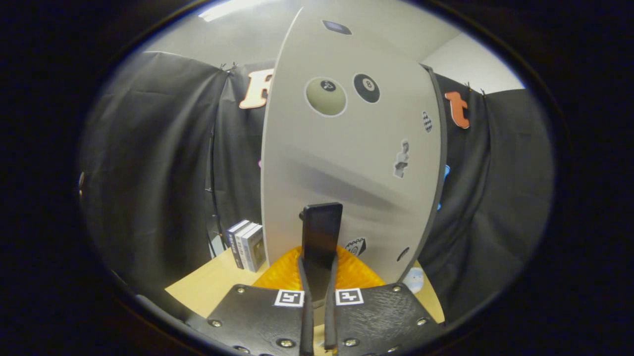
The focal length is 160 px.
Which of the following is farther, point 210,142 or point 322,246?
point 210,142

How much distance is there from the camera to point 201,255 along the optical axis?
729mm

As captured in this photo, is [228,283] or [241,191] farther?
[241,191]

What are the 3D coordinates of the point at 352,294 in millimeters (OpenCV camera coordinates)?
(18, 68, 67)

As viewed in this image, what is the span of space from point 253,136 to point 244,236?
0.58m

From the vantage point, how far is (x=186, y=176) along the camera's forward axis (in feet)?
2.11

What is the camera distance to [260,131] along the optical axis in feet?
2.57

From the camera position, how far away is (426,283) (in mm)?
580

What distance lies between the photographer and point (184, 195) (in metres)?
0.64

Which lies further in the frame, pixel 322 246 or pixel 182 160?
pixel 182 160

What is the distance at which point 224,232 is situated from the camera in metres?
0.91

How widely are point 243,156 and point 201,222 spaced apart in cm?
52.6

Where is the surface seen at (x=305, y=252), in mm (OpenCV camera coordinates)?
(-12, 63, 121)

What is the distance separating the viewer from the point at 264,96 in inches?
28.90

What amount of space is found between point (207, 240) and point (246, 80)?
1.18 m

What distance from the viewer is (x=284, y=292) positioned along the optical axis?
68 mm

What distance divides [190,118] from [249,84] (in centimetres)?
41.2

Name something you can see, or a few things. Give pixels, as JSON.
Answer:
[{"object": "smooth sticker-dotted cabinet door", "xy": [346, 163]}]
